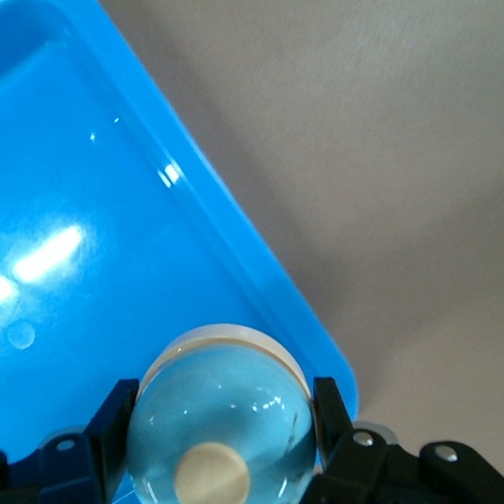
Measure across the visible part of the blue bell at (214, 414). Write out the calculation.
Real span ≈ 5.5 cm
Edges: (132, 414), (313, 414)
Span in the image = 313 − 132 = 181 px
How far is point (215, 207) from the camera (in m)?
0.189
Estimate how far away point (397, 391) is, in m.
0.232
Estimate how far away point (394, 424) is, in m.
0.234
